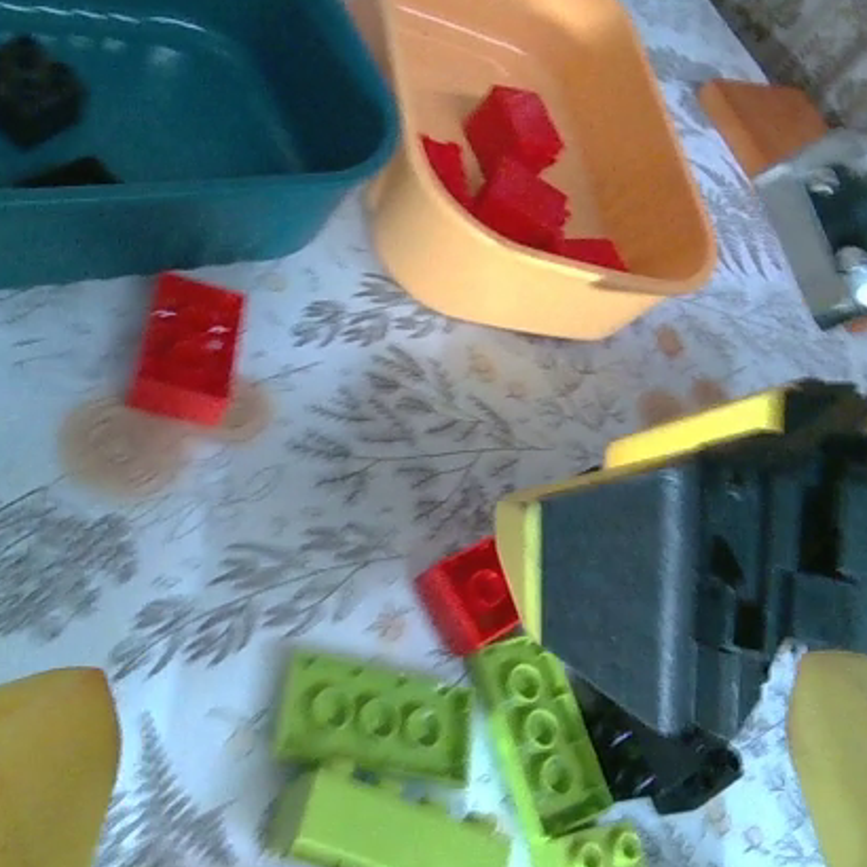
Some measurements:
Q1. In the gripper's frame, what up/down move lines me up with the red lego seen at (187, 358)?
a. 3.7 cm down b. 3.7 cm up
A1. a

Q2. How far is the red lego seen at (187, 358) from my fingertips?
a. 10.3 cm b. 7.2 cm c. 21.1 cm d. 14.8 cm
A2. c

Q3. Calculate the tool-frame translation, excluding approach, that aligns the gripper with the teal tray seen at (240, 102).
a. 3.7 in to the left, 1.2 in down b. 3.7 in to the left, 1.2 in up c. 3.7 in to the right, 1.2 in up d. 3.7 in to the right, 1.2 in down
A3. b

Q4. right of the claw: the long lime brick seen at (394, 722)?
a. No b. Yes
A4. a

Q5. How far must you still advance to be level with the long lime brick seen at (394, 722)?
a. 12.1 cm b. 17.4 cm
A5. a

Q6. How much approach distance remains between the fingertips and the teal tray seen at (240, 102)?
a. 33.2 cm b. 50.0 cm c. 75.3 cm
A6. a

